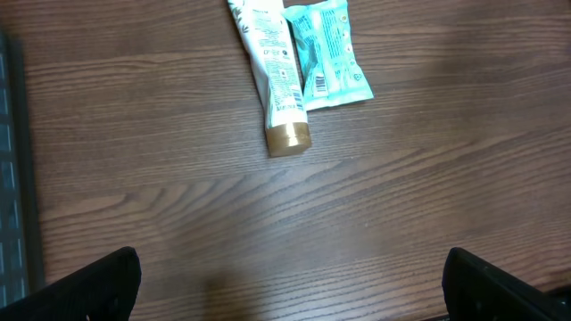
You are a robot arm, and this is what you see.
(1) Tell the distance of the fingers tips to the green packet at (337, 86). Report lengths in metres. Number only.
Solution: 0.281
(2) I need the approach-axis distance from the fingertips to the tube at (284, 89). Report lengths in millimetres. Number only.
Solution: 243
